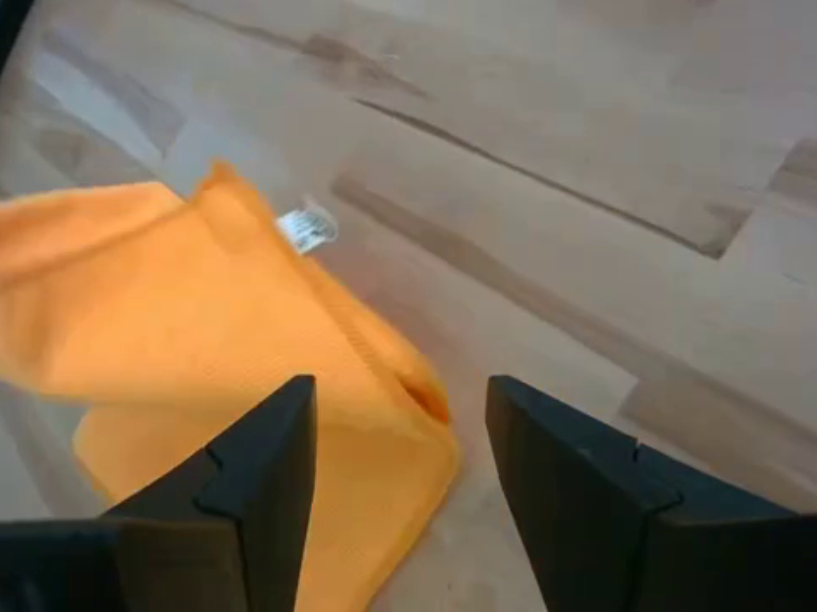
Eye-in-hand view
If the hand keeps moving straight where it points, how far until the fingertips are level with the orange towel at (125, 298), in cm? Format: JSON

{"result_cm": 9.0}

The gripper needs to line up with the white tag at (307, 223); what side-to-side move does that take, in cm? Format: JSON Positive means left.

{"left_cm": 3.8}

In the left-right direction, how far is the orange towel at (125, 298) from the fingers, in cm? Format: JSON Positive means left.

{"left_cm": 9.6}

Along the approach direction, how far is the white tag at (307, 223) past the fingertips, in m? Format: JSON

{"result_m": 0.166}

